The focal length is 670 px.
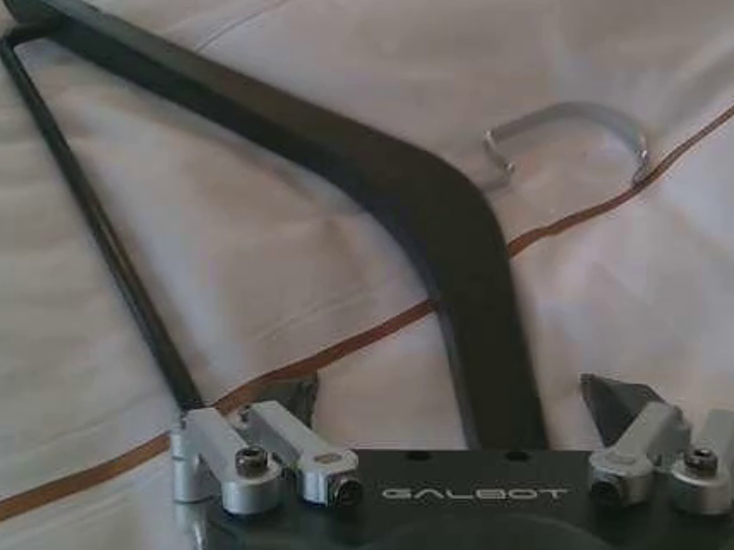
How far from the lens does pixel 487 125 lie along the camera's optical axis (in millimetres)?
303

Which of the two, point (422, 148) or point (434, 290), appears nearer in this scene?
point (434, 290)

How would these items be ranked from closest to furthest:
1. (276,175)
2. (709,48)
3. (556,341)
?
(556,341), (276,175), (709,48)

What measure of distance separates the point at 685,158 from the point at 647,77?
0.054 m

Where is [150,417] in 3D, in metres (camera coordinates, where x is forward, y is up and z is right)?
(0.220, -0.045, -0.068)

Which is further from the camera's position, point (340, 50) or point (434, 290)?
point (340, 50)

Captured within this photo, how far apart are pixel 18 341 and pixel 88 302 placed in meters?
0.024

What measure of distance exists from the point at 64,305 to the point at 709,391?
8.75 inches

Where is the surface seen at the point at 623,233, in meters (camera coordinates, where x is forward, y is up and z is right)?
(0.271, 0.017, 0.106)

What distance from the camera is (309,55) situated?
1.039 feet

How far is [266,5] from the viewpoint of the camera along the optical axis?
0.340m

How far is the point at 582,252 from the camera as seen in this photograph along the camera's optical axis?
0.868 feet

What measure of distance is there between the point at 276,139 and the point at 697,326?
17.9 centimetres

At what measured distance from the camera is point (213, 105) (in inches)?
11.35

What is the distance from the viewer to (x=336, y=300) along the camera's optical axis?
0.815 feet

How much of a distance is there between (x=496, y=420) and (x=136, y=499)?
11.2 cm

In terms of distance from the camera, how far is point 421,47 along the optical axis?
32.1cm

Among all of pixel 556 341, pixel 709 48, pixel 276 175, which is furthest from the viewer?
pixel 709 48

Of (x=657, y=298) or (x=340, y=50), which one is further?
(x=340, y=50)

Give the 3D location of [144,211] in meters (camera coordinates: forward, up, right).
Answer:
(0.265, 0.025, -0.085)

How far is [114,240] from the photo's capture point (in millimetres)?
255

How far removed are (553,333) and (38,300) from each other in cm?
18.0

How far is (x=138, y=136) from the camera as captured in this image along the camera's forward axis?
0.290 m
